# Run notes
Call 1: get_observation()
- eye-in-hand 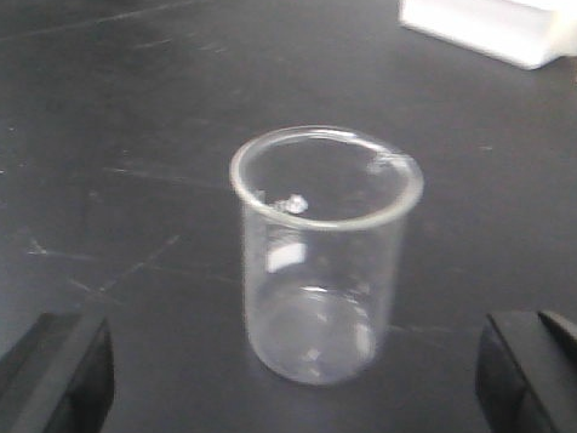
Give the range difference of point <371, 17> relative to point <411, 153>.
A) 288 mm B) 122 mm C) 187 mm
C)
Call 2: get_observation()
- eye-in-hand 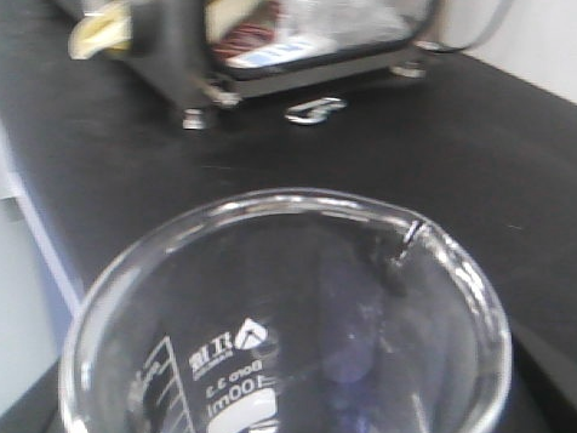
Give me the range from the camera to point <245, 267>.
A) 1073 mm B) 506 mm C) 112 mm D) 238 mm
C)
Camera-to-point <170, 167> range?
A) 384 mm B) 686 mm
B)
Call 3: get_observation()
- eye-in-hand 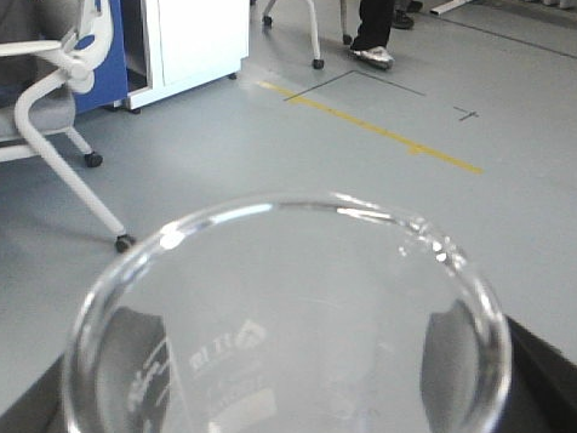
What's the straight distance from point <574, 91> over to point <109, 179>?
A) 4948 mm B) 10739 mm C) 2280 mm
C)
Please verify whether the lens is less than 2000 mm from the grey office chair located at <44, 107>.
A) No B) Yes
B)
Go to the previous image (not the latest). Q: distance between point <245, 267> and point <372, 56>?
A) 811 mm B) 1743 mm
A)
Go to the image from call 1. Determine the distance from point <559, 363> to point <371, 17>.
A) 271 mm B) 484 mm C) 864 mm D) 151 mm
B)
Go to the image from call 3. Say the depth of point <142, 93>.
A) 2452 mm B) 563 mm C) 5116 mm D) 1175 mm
A)
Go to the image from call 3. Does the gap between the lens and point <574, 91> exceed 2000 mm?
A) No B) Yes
B)
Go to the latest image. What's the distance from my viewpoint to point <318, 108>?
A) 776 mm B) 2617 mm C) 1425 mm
B)
